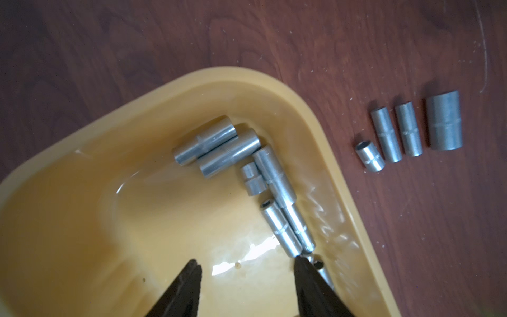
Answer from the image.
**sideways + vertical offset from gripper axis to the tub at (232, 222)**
1.6 cm left, 2.7 cm down.

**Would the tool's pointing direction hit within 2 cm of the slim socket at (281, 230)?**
Nope.

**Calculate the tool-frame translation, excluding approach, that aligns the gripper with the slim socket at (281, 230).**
2.6 cm right, 3.0 cm down.

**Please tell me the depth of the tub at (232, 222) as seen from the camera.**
15.5 cm.

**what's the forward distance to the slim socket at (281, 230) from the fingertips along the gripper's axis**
4.8 cm.

